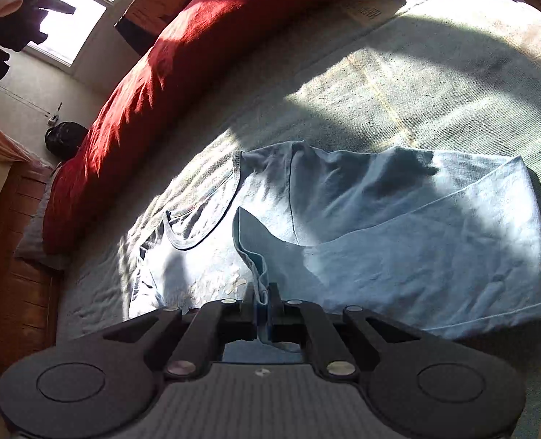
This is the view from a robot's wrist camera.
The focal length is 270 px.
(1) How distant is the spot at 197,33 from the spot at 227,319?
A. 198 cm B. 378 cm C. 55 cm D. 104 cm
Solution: C
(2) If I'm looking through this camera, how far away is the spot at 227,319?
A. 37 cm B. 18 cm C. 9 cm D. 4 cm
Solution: C
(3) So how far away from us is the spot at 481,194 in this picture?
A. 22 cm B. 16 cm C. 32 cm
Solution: B
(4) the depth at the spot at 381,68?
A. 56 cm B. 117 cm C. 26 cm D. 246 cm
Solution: C
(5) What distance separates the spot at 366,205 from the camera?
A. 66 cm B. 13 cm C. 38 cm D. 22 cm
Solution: D
